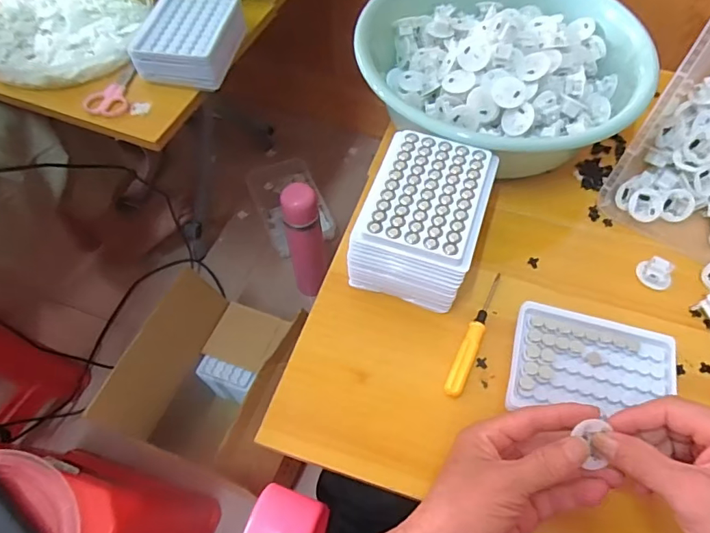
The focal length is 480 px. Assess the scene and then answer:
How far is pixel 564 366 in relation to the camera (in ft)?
1.274

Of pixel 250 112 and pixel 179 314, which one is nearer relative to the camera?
pixel 179 314

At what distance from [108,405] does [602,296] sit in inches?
24.29

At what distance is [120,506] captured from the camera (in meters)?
0.569

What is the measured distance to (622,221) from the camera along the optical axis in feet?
1.576

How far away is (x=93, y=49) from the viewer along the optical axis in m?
0.570

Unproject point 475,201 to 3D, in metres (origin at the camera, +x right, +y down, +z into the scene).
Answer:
(0.099, -0.052, 0.393)

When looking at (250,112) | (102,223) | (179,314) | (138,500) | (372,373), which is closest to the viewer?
(372,373)

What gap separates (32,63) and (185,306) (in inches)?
14.08

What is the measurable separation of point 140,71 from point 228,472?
0.489 metres

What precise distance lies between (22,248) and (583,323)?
0.801m

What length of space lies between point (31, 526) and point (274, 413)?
347 millimetres

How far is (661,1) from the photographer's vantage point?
0.743 metres

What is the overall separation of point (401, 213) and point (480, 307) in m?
0.123

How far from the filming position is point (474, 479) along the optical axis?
0.293m

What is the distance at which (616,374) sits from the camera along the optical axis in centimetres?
38.5

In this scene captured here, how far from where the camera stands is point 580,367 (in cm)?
38.8

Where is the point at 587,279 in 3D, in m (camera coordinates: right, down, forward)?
(0.229, 0.014, 0.462)

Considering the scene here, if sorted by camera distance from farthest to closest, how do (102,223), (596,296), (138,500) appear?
(102,223) > (138,500) > (596,296)

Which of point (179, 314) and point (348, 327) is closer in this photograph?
point (348, 327)

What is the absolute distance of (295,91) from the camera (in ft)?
3.376

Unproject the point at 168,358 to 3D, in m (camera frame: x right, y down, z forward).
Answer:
(-0.275, 0.138, 0.721)
